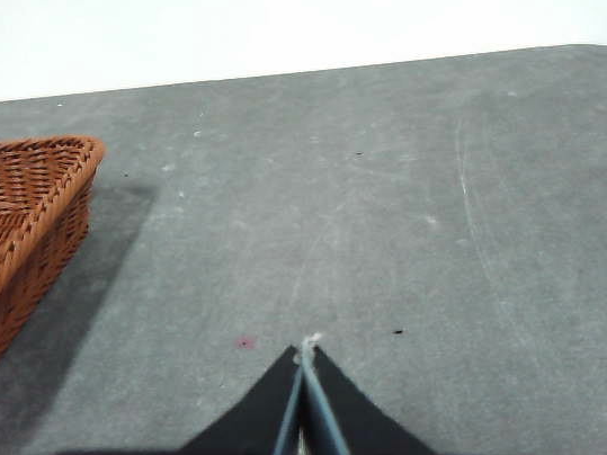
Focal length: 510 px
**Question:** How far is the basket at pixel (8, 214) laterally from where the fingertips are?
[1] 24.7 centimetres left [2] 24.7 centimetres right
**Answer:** 1

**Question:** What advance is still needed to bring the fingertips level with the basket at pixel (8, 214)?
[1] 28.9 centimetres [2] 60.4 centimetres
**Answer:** 1

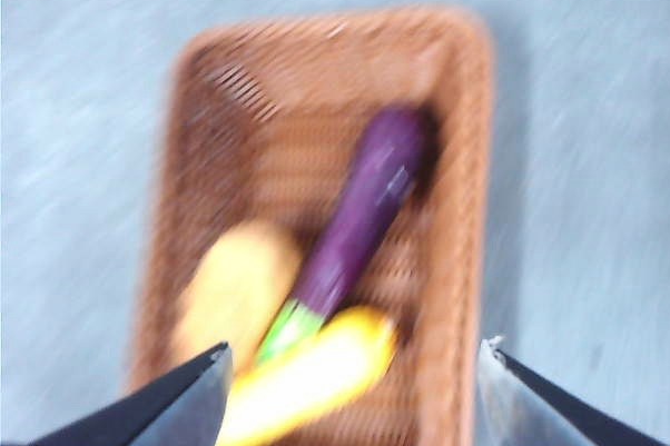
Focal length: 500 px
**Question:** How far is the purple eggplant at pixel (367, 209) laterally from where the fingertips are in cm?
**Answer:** 0.2 centimetres right

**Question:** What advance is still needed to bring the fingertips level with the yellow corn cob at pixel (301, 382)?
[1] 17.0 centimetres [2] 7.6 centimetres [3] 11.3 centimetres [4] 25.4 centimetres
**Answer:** 3

